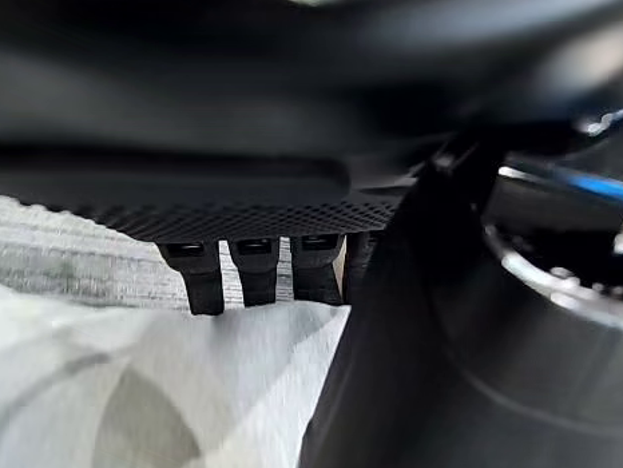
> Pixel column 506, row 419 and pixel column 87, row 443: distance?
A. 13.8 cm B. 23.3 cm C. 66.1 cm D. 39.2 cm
A. 13.8 cm
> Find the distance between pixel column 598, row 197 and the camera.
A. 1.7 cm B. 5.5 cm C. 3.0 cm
B. 5.5 cm
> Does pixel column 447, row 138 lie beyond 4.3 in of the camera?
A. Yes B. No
B. No
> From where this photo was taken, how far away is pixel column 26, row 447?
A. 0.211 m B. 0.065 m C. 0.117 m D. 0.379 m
C. 0.117 m
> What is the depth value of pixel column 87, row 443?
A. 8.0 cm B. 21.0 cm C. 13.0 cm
C. 13.0 cm
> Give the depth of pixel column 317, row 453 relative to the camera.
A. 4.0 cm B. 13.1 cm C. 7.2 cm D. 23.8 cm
C. 7.2 cm
